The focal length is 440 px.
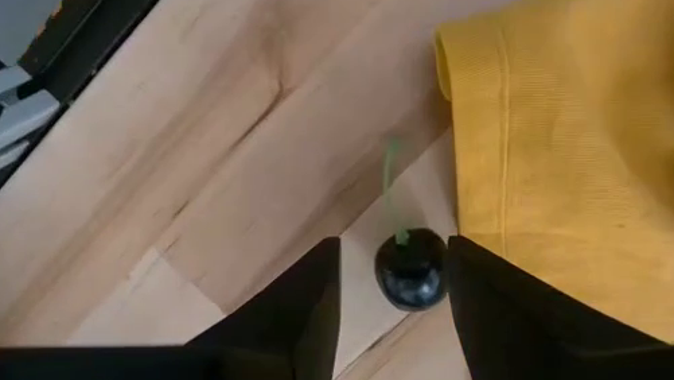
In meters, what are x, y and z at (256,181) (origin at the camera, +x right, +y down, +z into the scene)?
(-0.027, -0.003, 0.149)

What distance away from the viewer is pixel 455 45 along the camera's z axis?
0.11 m

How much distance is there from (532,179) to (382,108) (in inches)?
2.01

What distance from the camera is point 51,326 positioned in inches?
6.42

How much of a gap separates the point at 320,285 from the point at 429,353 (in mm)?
93

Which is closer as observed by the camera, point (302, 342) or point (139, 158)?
point (302, 342)

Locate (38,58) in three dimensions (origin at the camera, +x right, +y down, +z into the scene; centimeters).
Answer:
(-9.9, -4.4, 14.8)

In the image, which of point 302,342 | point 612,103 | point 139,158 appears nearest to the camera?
point 302,342

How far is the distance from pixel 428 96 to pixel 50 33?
12.6 cm

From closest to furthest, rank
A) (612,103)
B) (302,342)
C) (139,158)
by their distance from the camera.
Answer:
(302,342) < (612,103) < (139,158)

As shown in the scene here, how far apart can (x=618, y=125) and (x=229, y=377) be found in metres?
0.13

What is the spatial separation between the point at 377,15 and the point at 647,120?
89 millimetres

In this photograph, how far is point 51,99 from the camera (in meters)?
0.15

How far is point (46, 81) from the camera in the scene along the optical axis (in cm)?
14.9

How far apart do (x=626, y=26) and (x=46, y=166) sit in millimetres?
190

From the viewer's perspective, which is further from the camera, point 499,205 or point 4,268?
point 4,268

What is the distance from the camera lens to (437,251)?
13.4 cm

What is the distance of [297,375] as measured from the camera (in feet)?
0.21

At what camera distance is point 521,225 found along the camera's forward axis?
0.450 ft

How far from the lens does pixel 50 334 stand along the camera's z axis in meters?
0.16

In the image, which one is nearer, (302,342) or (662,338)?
(302,342)

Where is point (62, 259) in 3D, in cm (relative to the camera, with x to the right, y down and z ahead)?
(-9.7, 2.4, 15.9)

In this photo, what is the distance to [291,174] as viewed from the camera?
148 mm
